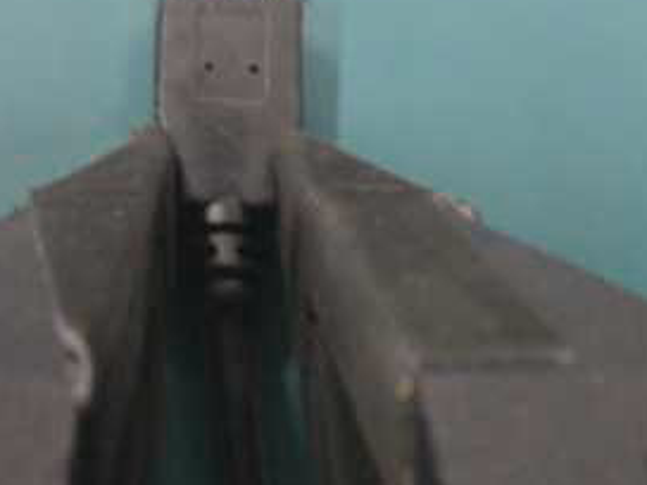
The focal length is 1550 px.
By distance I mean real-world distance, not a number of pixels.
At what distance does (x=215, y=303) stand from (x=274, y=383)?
0.41 inches

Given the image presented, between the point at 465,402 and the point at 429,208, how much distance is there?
0.041 metres

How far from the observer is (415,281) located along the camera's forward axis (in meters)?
0.098

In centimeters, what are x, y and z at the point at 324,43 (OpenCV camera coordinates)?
(0.0, -2.1, 16.3)

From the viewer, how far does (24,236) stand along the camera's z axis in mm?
109

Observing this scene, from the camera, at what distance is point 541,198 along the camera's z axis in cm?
16.2

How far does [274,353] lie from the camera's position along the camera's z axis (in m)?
0.161

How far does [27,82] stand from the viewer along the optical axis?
0.514ft

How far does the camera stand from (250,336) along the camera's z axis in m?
0.161

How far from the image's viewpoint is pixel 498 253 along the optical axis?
0.106 m

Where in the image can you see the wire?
[227, 34]

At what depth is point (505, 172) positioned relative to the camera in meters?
0.162

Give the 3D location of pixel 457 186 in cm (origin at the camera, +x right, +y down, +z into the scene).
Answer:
(1.4, -0.6, 16.0)
